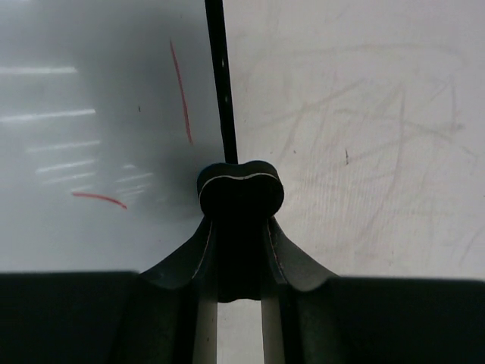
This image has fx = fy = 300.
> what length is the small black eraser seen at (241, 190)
4 cm
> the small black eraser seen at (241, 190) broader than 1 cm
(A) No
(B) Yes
(B) Yes
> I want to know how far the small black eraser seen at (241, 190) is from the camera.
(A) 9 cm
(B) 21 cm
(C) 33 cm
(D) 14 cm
(D) 14 cm
